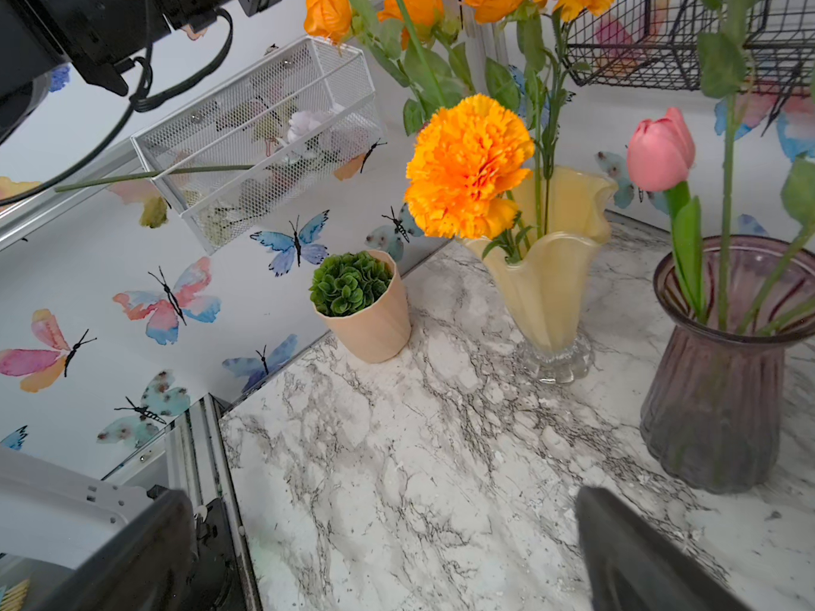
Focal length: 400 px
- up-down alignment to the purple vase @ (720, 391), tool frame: Down by 10.9 cm
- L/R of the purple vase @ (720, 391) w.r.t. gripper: Right
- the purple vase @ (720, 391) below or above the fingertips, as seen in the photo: Above
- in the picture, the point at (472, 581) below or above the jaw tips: Below
